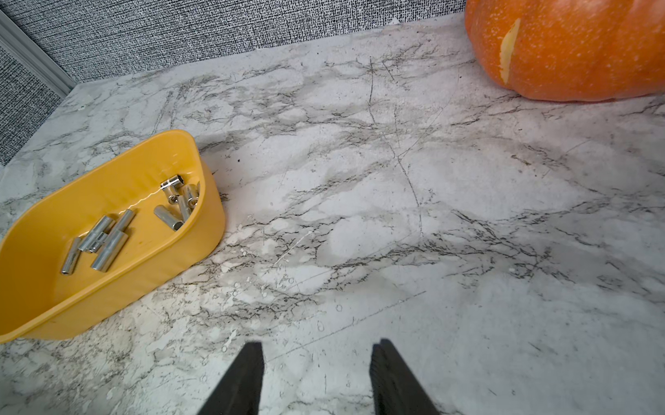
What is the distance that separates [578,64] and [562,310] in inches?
7.31

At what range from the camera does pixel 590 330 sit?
0.683 feet

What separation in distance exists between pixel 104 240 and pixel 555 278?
0.485 meters

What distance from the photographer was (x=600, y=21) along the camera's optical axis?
0.703ft

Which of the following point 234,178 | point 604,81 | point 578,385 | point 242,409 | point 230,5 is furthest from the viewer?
point 230,5

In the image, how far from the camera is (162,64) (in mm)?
587

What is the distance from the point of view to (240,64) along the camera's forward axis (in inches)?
19.90

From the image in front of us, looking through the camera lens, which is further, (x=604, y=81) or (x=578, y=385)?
(x=604, y=81)

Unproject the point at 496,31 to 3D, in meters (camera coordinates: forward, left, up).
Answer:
(0.265, -0.154, 0.155)

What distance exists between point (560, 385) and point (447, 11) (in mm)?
490

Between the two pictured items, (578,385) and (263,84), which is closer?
(578,385)

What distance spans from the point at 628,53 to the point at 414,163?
174mm

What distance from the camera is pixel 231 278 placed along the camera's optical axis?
286mm

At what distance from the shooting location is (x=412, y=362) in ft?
0.717

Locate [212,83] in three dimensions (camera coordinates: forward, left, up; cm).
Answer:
(49.4, 22.5, 21.6)

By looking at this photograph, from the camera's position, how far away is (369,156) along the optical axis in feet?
1.087

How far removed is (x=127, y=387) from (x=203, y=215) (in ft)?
0.542

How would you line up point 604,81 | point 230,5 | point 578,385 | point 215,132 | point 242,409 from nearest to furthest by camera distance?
point 242,409
point 578,385
point 604,81
point 215,132
point 230,5

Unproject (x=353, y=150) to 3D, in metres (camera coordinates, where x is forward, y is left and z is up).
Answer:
(0.341, -0.025, 0.067)

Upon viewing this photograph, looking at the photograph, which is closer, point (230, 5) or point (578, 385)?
point (578, 385)

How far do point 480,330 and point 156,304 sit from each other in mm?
312

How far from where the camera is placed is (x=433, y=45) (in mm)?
408

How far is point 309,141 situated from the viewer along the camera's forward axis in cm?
36.5
